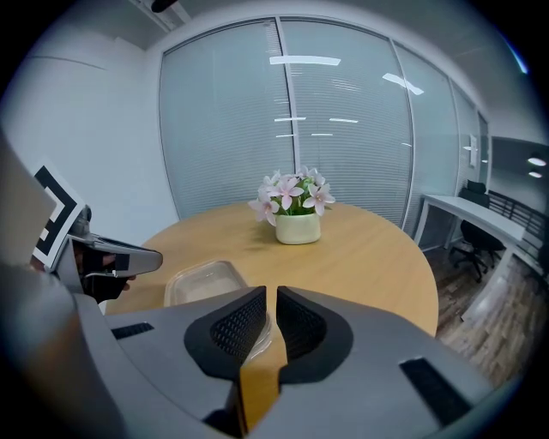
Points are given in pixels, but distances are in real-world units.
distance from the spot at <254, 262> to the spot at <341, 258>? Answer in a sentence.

In the real scene, the spot at <254, 262> and the spot at <341, 258> are separated by 19.4 centimetres, point to point.

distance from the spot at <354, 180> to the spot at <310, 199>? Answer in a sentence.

In the real scene, the spot at <354, 180> and the spot at <310, 199> are separated by 85.1 centimetres, point to point.

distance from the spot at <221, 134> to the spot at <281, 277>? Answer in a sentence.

In the real scene, the spot at <221, 134> and the spot at <281, 277> are separated by 97.8 centimetres, point to point.

